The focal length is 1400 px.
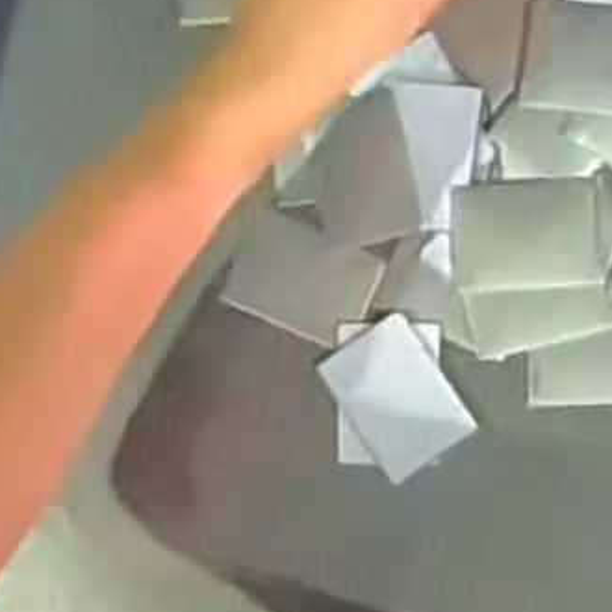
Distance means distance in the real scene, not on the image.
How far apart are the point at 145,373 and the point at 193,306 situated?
0.095ft

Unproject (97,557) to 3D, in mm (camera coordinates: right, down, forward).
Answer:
(-72, 87, 487)

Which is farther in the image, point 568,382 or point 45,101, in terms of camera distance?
point 45,101

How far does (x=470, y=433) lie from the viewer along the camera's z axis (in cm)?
45.4

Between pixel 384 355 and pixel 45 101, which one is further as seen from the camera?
pixel 45 101

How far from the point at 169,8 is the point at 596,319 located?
18.5cm

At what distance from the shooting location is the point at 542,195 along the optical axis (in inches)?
18.18

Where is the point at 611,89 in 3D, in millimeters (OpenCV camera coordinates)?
(98, -70, 450)

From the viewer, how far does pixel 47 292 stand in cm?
36.3

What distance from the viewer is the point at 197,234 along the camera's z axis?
38.6cm

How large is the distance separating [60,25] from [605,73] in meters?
0.19

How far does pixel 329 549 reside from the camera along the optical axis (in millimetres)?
469

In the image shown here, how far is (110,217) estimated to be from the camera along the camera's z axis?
1.211 feet

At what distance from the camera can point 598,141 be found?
45.1cm

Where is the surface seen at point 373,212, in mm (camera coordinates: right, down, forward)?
(23, -31, 467)

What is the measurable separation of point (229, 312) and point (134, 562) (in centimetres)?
9.3

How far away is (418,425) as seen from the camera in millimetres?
457

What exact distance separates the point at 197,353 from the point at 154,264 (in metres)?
0.10

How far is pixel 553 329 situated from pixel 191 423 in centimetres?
12.8

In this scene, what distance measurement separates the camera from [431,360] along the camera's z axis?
17.93 inches
